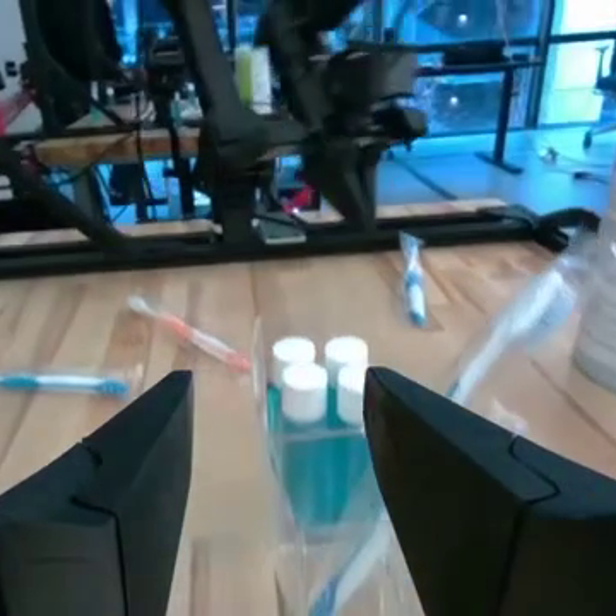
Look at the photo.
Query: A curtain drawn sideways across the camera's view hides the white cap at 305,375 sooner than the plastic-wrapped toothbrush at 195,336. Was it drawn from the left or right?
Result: right
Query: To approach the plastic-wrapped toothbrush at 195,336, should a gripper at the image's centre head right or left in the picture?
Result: left
